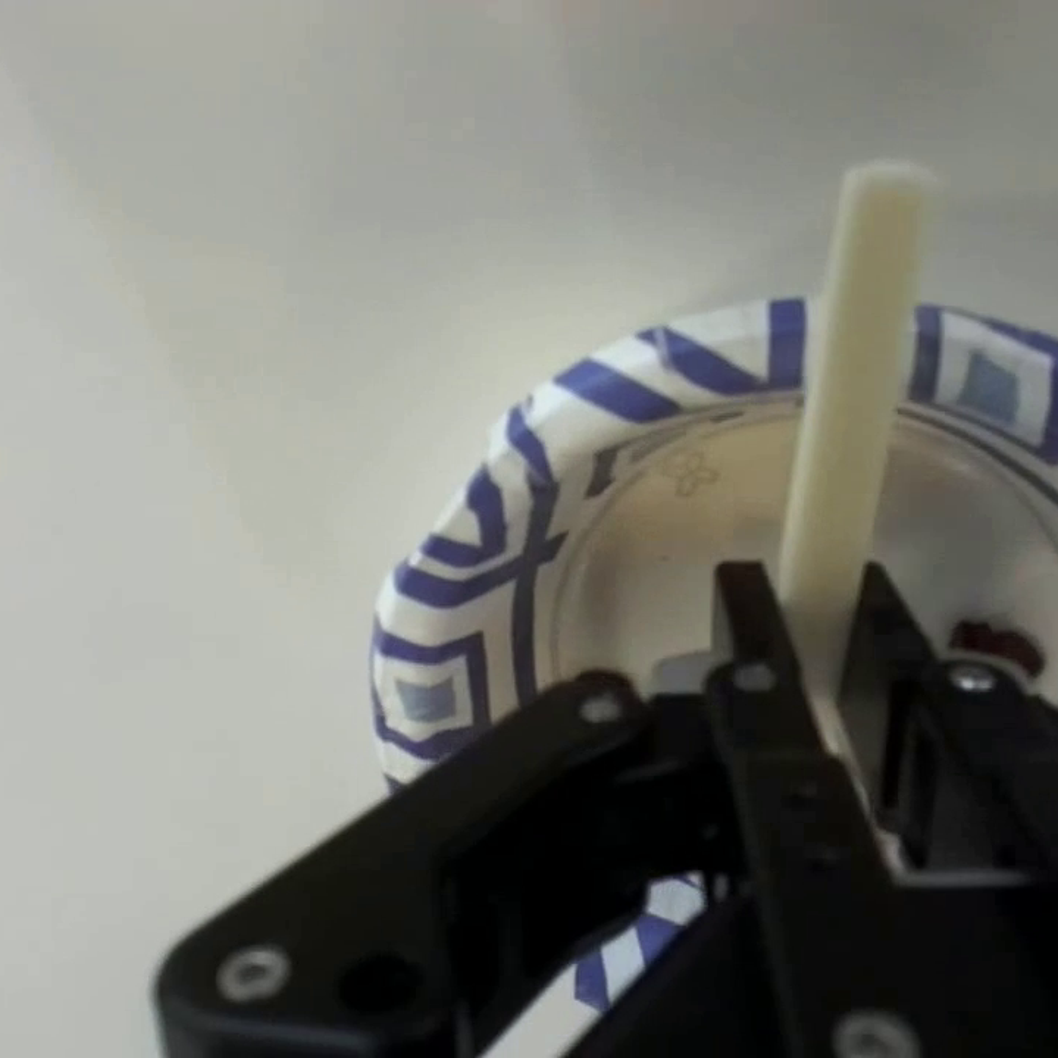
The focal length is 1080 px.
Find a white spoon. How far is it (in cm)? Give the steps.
Position in the image: (860, 337)
Opposite edges: (817, 659), (883, 162)
Size in pixels = √((883 - 817)² + (659 - 162)²) = 501 px
Actual size ≈ 6.9 cm
Depth = focal length × actual size / size in pixels = 1080 × 6.9 / 501 = 14.9 cm
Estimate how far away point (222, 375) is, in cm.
20.1
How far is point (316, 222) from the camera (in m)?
0.187
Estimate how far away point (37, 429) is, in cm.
21.0
